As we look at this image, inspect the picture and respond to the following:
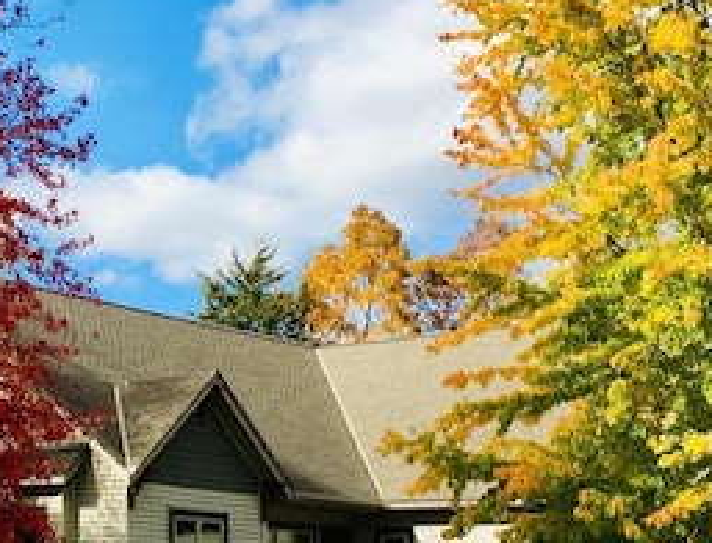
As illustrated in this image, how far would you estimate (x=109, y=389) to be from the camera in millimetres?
29366

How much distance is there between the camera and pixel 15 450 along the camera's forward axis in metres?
16.4

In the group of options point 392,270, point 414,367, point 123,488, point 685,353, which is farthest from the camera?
point 392,270

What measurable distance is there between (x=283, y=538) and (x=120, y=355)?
5.01 meters

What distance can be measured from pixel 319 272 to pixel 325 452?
2769cm

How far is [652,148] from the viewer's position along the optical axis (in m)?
16.4

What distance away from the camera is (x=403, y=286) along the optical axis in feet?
197

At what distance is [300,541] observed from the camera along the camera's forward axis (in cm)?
3199

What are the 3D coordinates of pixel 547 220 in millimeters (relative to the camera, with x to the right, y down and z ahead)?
(2240, -616, 18298)

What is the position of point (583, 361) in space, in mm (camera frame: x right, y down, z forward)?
(2623, 1028, 18240)

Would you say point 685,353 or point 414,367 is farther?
point 414,367

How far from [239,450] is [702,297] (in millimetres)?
14523

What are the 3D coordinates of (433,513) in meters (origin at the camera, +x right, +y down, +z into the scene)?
(1.56, 4.94, 32.23)

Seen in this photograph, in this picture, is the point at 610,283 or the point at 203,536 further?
the point at 203,536

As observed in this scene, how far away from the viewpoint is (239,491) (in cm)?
2963

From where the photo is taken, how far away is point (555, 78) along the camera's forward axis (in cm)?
1769

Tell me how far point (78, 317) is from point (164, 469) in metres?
6.41

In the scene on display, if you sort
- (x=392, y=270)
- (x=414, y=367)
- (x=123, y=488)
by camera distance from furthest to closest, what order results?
(x=392, y=270) > (x=414, y=367) > (x=123, y=488)

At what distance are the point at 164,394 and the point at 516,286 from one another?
38.5 feet

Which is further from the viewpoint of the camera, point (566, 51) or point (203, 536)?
point (203, 536)

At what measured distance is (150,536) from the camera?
89.1 ft

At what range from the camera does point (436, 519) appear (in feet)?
106

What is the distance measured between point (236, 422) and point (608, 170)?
42.9 feet
